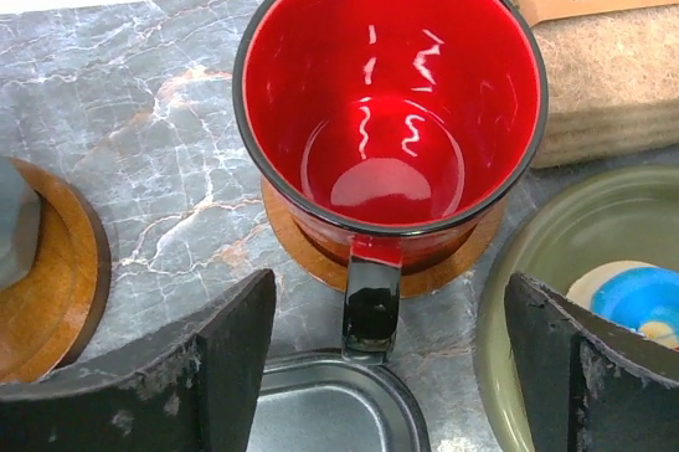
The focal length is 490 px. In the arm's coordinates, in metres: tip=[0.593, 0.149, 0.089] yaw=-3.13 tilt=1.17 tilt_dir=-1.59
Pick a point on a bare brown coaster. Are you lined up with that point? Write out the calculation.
Bare brown coaster: at (420, 282)
Going straight down, the gripper lands at: (388, 282)
Error right in the image ≈ 0.017 m
Error up in the image ≈ 0.010 m
Image right, in the arm's axes = (cos(yaw), sin(yaw)) = (cos(-3.13), sin(-3.13)) = (-1.000, -0.012)
Image up, in the arm's axes = (-sin(yaw), cos(yaw)) = (0.012, -1.000)
Move = error right × image right + error up × image up = 0.017 × (-1.000, -0.012) + 0.010 × (0.012, -1.000) = (-0.017, -0.010) m
New position = tip + move = (0.593, 0.149) + (-0.017, -0.010) = (0.576, 0.139) m
Distance to move = √((-0.017)² + (-0.010)²) = 0.01972 m
Lined up (within 0.02 m)? 0.01972 < 0.02, so yes
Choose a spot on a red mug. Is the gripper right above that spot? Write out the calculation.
Red mug: at (390, 80)
Going straight down, the gripper lands at: (388, 282)
Error right in the image ≈ 0.003 m
Error up in the image ≈ 0.080 m
Image right, in the arm's axes = (cos(yaw), sin(yaw)) = (cos(-3.13), sin(-3.13)) = (-1.000, -0.012)
Image up, in the arm's axes = (-sin(yaw), cos(yaw)) = (0.012, -1.000)
Move = error right × image right + error up × image up = 0.003 × (-1.000, -0.012) + 0.080 × (0.012, -1.000) = (-0.002, -0.080) m
New position = tip + move = (0.593, 0.149) + (-0.002, -0.080) = (0.591, 0.069) m
Distance to move = √((-0.002)² + (-0.080)²) = 0.080 m
Lined up (within 0.02 m)? 0.080 ≥ 0.02, so no
